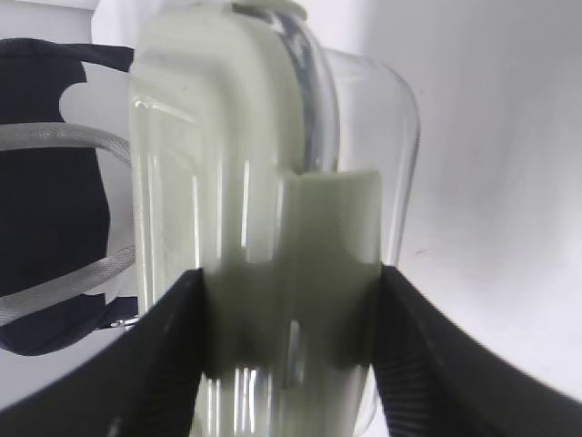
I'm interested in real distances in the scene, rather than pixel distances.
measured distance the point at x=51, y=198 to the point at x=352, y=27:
23.9 centimeters.
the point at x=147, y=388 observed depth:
6.7 centimeters.
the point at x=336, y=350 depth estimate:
9.6 centimeters.
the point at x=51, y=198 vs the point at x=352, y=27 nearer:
The point at x=352, y=27.
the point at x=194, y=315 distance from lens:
9.6 centimeters.
